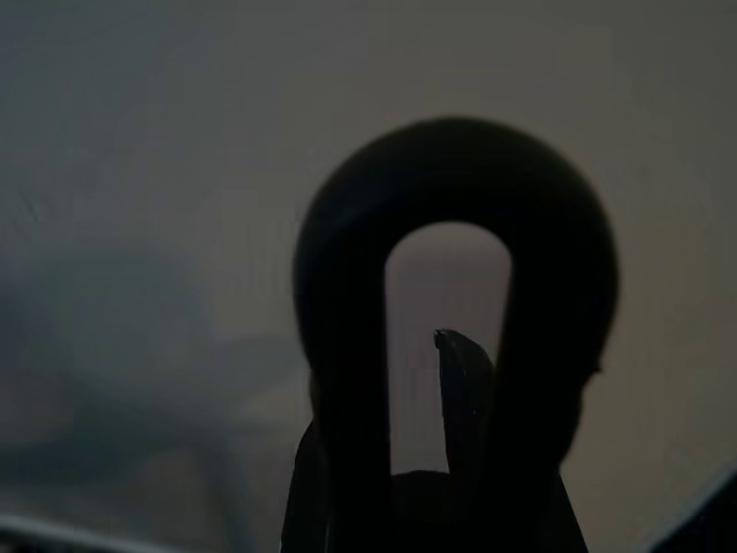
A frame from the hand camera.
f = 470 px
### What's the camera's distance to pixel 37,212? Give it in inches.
7.3 inches.

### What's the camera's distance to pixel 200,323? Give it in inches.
8.2 inches.

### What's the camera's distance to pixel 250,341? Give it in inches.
8.3 inches.

